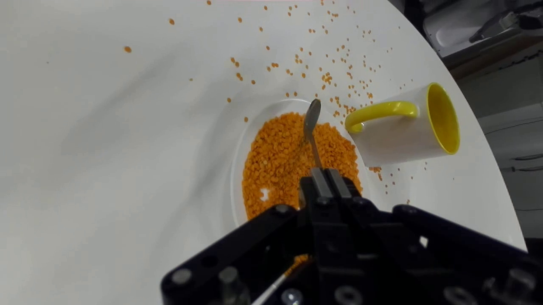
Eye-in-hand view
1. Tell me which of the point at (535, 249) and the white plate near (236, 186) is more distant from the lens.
The point at (535, 249).
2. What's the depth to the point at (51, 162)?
16.7 cm.
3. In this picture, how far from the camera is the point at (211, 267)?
8.7 cm.
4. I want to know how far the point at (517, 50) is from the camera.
209.3 cm.
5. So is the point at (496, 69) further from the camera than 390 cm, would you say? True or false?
False.
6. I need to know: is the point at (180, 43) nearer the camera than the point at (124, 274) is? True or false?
False.
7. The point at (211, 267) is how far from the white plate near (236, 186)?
15.4 cm.
